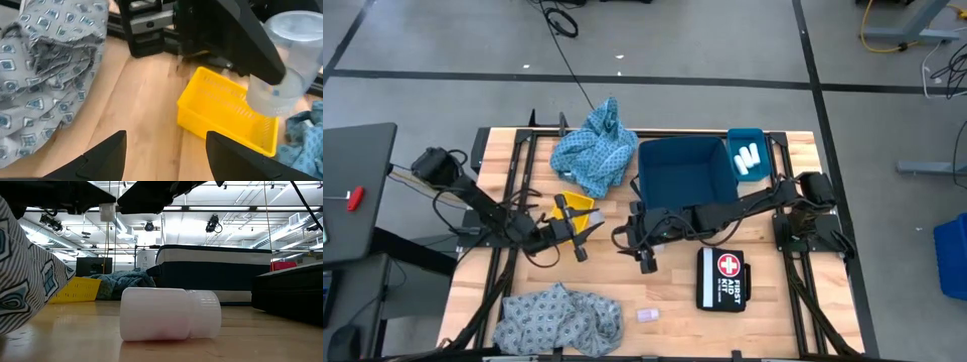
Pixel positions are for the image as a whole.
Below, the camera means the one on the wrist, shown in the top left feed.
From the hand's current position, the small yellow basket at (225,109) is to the right.
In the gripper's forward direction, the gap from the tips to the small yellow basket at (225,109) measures 0.252 metres.
